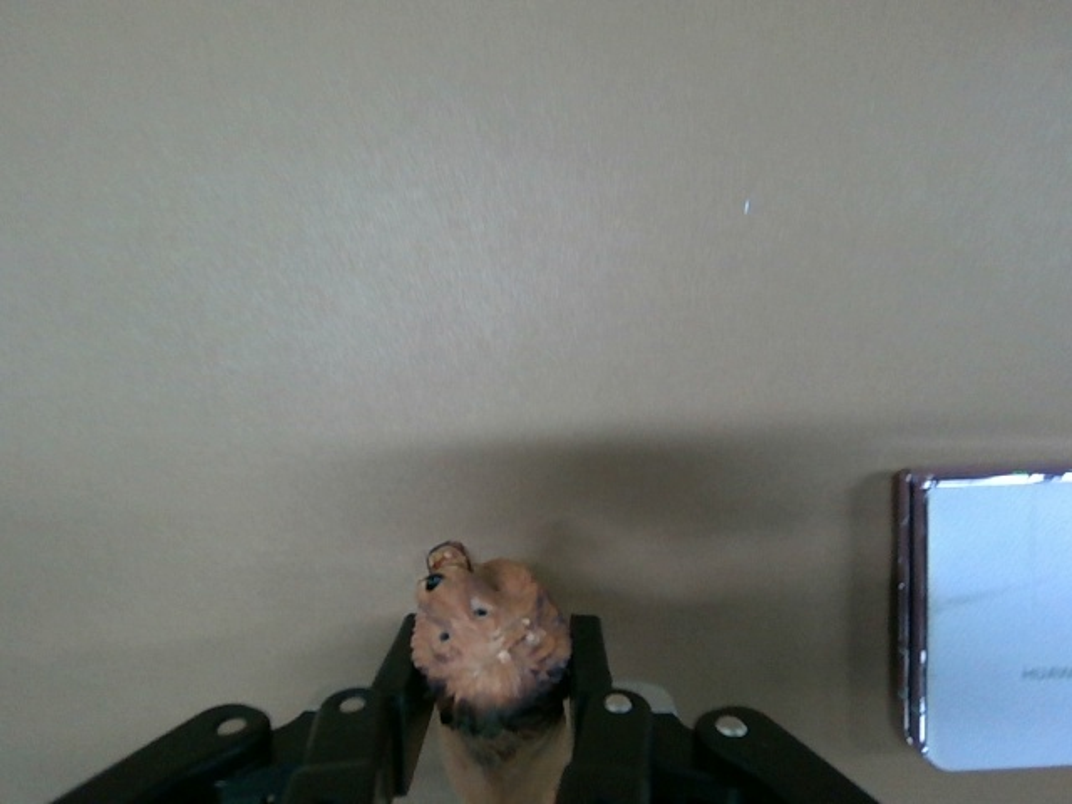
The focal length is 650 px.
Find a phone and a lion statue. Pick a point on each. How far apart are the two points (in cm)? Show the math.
Phone: at (997, 622), depth ≈ 18.4 cm
Lion statue: at (486, 617), depth ≈ 13.7 cm
Offset in the image plane ≈ 14.3 cm
Depth offset = 18.4 - 13.7 = 4.7 cm
Straight-line distance = sqrt(offset in the image plane^2 + depth offset^2) = sqrt(14.3^2 + 4.7^2) = 15.1 cm
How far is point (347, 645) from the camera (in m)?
0.200
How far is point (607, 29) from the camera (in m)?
0.186
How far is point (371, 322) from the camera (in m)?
0.192
